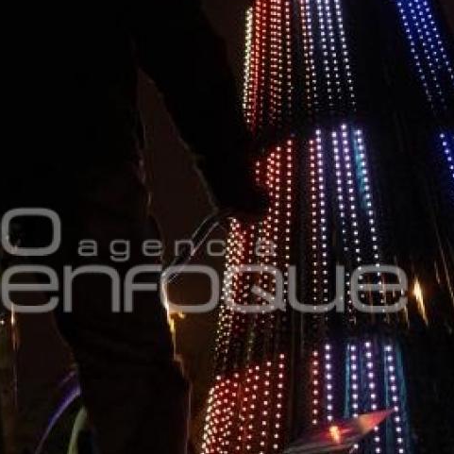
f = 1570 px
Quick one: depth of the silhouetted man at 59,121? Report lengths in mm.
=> 2561 millimetres.
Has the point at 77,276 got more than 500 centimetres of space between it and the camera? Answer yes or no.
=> No.
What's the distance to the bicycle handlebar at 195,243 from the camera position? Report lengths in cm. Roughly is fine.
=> 324 centimetres.
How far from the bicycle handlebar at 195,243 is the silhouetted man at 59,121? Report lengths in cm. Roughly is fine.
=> 75 centimetres.
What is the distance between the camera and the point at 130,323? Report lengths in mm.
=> 2597 millimetres.
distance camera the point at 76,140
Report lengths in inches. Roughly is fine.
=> 101 inches.
